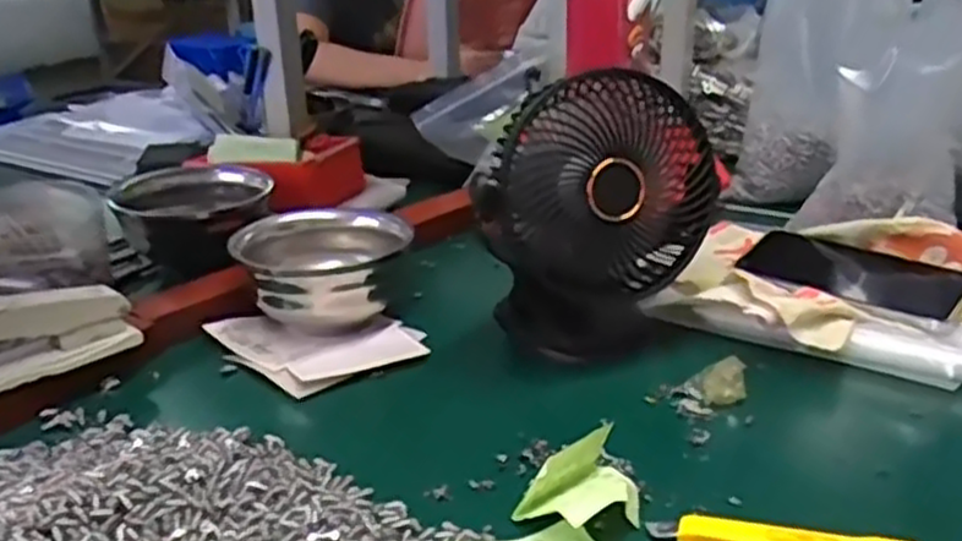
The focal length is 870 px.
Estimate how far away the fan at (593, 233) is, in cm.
59.2
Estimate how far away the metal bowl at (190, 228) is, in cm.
73.7
